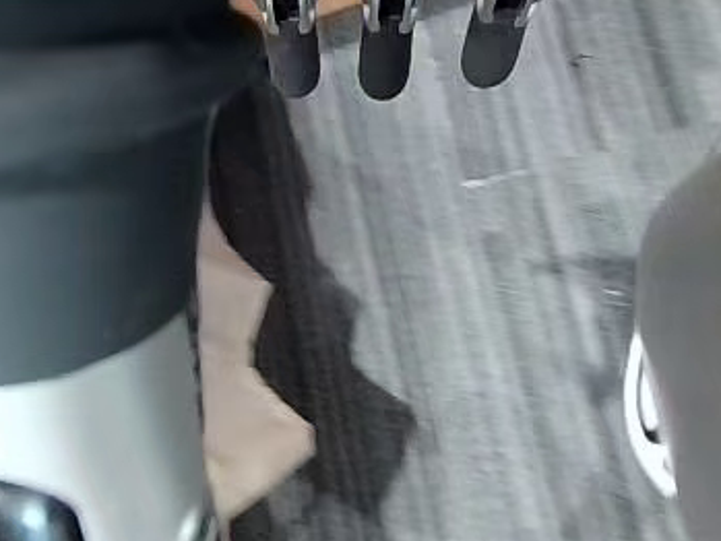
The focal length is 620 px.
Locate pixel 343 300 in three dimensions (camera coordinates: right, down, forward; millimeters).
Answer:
(-18, 30, 648)

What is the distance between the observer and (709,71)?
58.2 centimetres

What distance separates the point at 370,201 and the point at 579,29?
0.872ft

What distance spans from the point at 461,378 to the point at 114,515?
0.56 m

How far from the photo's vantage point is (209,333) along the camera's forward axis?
1.516 ft

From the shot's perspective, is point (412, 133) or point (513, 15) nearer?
point (513, 15)

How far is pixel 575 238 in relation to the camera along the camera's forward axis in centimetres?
60.2

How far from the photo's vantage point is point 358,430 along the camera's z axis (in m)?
0.64

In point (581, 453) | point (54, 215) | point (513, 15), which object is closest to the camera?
point (54, 215)

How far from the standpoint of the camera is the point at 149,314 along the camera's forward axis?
2.86 inches

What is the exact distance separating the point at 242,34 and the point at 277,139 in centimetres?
63.8

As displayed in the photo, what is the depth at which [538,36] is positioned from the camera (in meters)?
0.62

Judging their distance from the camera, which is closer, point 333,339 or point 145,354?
point 145,354

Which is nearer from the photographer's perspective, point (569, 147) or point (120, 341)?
point (120, 341)

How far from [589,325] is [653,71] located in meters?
0.25

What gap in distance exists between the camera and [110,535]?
0.266ft

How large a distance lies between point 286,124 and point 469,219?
22.7 cm

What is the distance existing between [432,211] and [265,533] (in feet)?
1.19

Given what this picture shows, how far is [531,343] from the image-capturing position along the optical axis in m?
0.61

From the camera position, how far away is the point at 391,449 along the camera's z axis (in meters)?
0.63

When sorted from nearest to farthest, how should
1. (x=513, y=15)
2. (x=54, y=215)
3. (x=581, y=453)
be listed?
(x=54, y=215) < (x=513, y=15) < (x=581, y=453)

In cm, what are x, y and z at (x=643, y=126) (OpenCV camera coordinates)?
(26.4, -13.6, 59.3)

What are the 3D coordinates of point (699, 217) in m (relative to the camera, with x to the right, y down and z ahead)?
(0.077, -0.013, 0.148)
